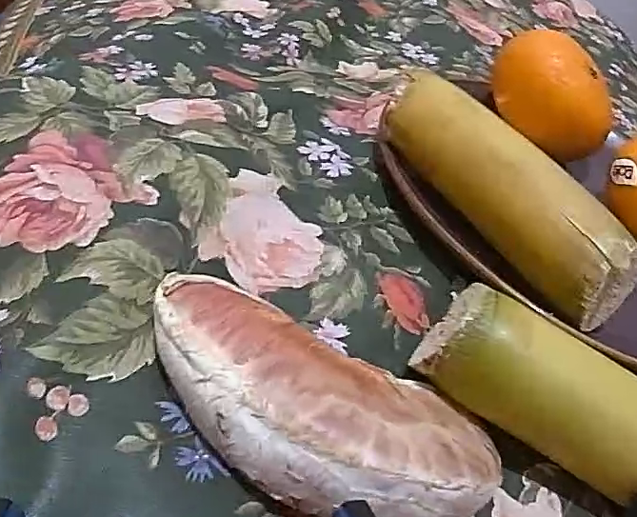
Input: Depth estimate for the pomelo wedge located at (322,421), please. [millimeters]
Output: Roughly 120 millimeters
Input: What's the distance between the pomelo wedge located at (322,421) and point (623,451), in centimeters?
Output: Roughly 8.6 centimeters
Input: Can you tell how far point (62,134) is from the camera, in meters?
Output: Roughly 0.182 meters
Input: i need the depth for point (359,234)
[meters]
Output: Roughly 0.193 meters
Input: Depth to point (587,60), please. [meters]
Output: Roughly 0.256 meters
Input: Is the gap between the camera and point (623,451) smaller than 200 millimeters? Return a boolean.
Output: True
